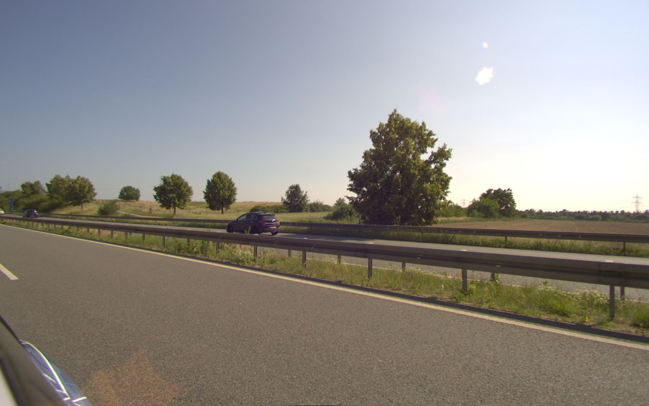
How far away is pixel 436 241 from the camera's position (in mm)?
16756

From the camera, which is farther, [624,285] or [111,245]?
[111,245]

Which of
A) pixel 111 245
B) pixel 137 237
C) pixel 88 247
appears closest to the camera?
pixel 88 247

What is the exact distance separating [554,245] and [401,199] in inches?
333

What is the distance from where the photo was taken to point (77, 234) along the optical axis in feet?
69.2

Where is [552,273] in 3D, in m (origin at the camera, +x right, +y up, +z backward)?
(3.34, -1.00, -4.82)

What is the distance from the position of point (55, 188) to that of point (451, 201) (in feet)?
298

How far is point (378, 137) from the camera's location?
77.6 feet

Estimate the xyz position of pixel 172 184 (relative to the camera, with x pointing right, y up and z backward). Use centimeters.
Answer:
(-2564, 295, -5904)

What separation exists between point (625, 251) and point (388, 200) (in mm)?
11817

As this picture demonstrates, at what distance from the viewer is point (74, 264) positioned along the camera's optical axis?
935 centimetres

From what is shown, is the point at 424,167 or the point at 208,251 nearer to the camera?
the point at 208,251

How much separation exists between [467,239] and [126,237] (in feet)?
56.4

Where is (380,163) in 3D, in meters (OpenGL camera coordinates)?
(4.08, 2.48, -22.54)

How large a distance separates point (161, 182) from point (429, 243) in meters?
54.7

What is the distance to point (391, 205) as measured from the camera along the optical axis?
70.3 feet

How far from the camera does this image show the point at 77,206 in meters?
70.3

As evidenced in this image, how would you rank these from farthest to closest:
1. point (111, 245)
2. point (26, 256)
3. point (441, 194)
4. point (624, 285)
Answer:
point (441, 194) > point (111, 245) > point (26, 256) > point (624, 285)

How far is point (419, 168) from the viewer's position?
2108 centimetres

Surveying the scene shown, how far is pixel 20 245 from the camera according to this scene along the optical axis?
1513cm

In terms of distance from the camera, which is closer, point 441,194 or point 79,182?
point 441,194

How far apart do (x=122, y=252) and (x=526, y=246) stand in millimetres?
15997

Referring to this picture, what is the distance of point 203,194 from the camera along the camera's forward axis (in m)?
69.1
